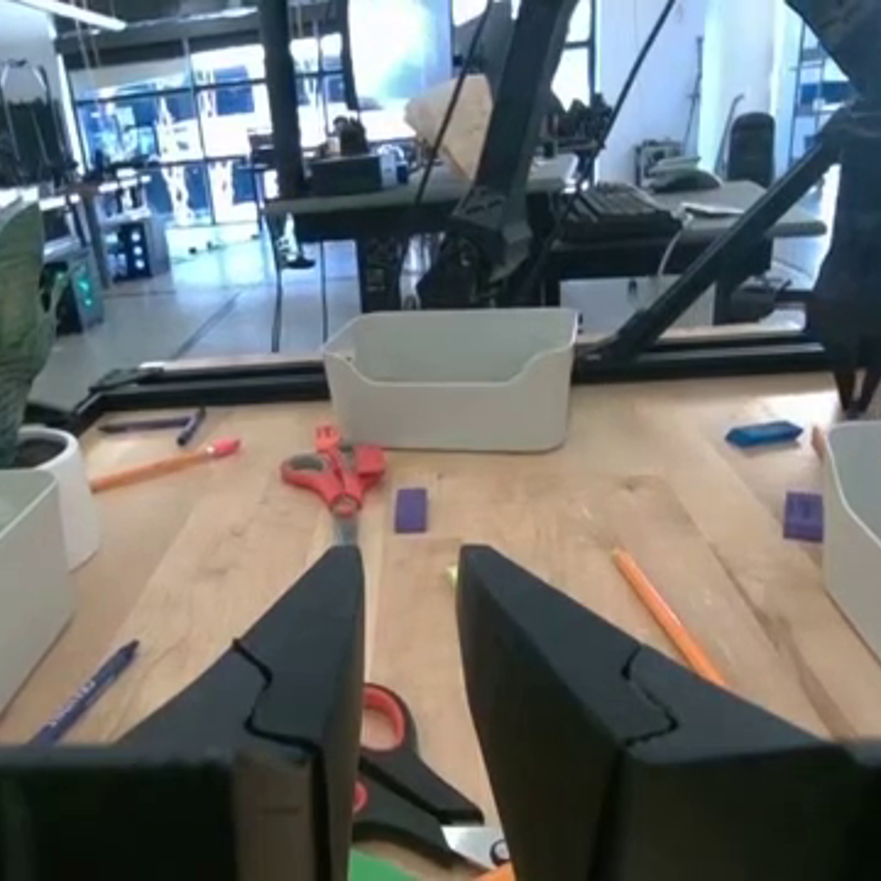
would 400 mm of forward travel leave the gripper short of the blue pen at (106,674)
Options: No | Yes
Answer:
No
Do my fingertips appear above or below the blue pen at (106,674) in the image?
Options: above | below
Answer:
above
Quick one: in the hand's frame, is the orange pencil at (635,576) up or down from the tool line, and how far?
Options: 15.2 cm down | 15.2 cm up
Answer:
15.2 cm down
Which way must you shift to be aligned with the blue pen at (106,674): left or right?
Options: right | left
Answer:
left
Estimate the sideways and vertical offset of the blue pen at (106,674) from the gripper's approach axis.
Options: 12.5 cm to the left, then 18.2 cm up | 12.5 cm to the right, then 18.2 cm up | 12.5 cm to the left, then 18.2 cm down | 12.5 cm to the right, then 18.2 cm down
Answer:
12.5 cm to the left, then 18.2 cm down
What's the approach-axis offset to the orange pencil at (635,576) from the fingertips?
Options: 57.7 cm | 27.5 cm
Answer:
27.5 cm
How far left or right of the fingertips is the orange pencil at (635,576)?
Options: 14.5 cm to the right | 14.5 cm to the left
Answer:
14.5 cm to the right
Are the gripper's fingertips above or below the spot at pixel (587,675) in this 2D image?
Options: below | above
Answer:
above
